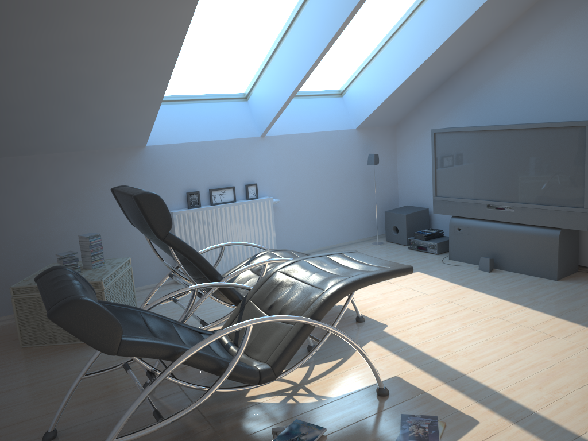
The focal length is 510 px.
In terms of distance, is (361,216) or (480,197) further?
(361,216)

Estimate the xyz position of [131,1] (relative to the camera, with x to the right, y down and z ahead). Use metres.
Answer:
(-1.06, -1.43, 3.32)

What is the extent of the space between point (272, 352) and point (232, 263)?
3.13 metres

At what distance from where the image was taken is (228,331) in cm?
241

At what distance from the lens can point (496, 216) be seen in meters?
5.16

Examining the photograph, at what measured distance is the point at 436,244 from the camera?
5895 mm

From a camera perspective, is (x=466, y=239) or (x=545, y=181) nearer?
(x=545, y=181)

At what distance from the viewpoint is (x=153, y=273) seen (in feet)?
17.9

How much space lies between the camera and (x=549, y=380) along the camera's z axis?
3003mm

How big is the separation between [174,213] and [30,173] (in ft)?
4.59

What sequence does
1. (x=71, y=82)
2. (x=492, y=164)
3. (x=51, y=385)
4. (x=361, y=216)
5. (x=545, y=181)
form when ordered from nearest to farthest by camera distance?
1. (x=51, y=385)
2. (x=71, y=82)
3. (x=545, y=181)
4. (x=492, y=164)
5. (x=361, y=216)

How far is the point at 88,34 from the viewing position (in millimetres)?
3486

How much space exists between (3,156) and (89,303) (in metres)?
3.20

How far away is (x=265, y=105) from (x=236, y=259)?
5.76 feet

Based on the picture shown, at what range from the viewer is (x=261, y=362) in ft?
8.97

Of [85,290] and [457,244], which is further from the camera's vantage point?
[457,244]

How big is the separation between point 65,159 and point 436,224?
4.41m

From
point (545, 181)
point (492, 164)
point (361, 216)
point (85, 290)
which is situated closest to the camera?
point (85, 290)

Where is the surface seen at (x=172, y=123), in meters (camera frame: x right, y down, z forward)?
(-1.31, -1.05, 5.50)

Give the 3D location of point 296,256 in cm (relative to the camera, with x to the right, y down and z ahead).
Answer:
(2, 31, 433)

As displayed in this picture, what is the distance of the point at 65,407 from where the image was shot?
281cm

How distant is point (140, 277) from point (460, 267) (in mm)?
3376

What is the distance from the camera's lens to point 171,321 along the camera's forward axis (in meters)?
2.96
